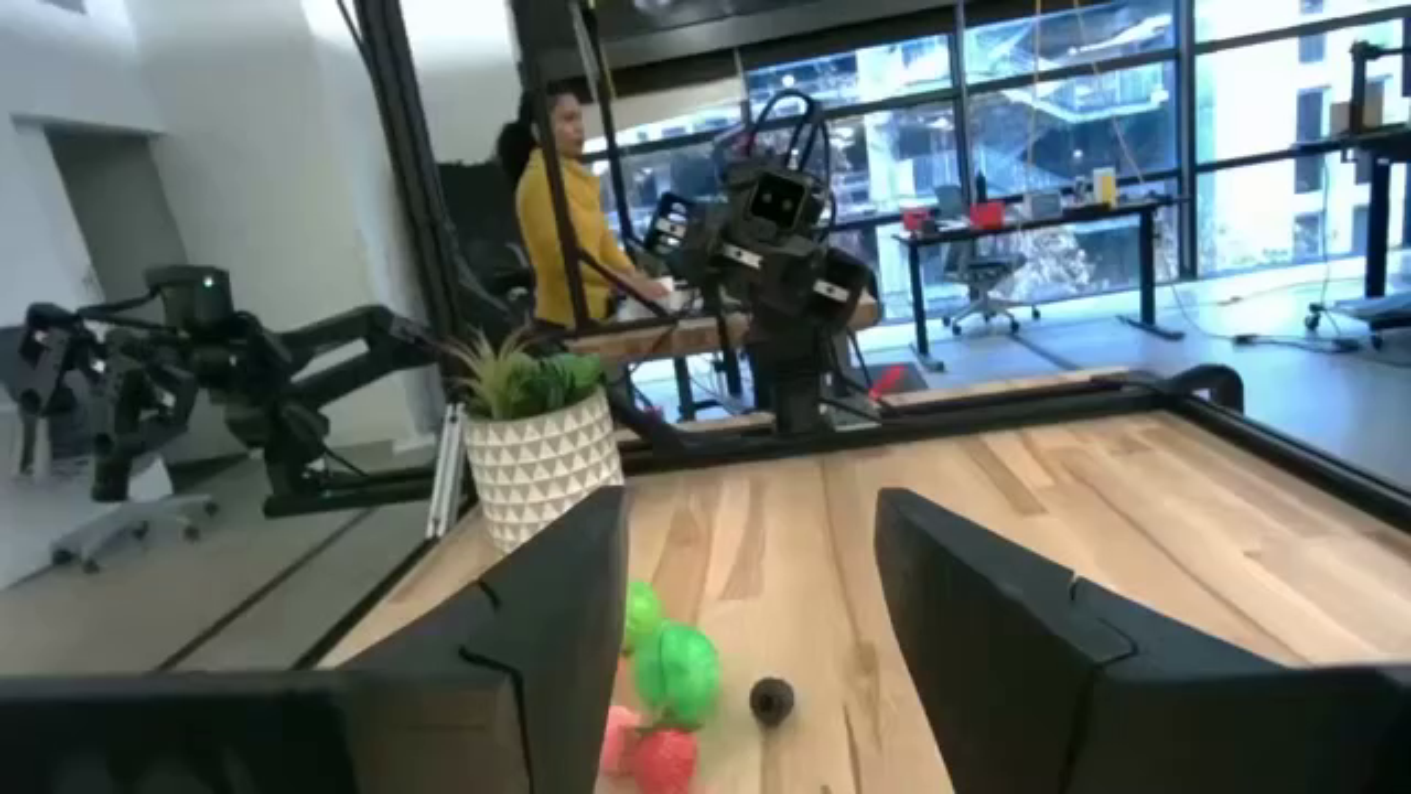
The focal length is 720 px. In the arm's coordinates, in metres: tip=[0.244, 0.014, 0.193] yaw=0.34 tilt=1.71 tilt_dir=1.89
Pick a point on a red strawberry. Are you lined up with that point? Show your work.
Red strawberry: pixel (664, 757)
Where the gripper would land, going straight down: below the image
Offset right in the image: about -0.058 m
Offset up in the image: about 0.182 m
Image right, in the arm's axes = (cos(yaw), sin(yaw)) = (cos(0.34), sin(0.34)) = (0.943, 0.333)
Image up, in the arm's axes = (-sin(yaw), cos(yaw)) = (-0.333, 0.943)
Move = offset right * image right + offset up * image up = -0.058 * (0.943, 0.333) + 0.182 * (-0.333, 0.943) = (-0.115, 0.152) m
New position = tip + move = (0.244, 0.014) + (-0.115, 0.152) = (0.129, 0.166) m
Distance to move = sqrt((-0.115)^2 + 0.152^2) = 0.191 m
Lined up (within 0.02 m)? 0.191 >= 0.02, so no
